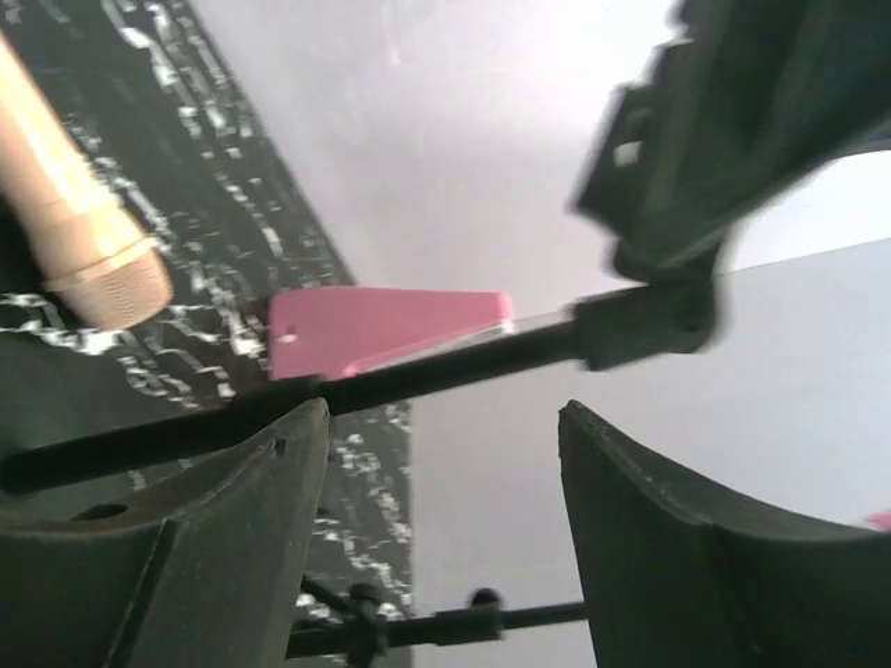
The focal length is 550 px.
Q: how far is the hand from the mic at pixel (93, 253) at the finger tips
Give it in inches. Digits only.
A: 7.5
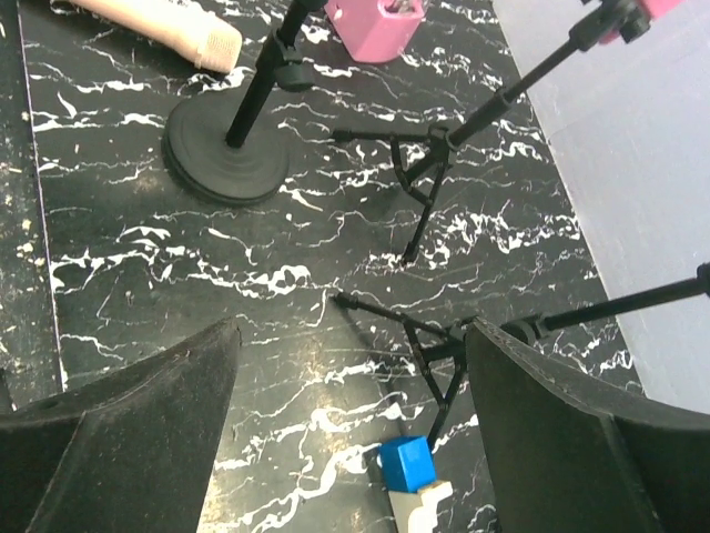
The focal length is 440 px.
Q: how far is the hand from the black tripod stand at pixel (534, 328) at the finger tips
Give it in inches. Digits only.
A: 8.0
